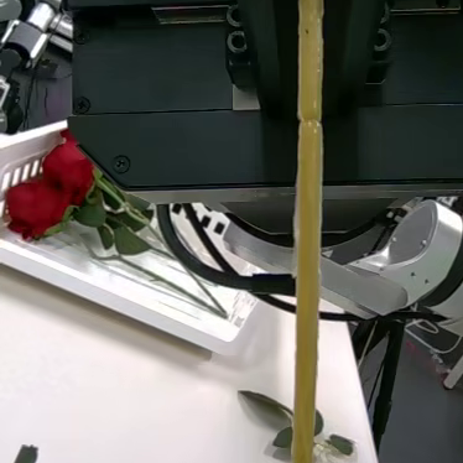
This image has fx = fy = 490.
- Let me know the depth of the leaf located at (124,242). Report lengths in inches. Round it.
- 25 inches
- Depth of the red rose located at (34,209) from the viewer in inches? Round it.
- 23 inches
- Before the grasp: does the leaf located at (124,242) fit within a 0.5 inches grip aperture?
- no
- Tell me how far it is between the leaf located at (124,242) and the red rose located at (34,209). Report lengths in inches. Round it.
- 4 inches
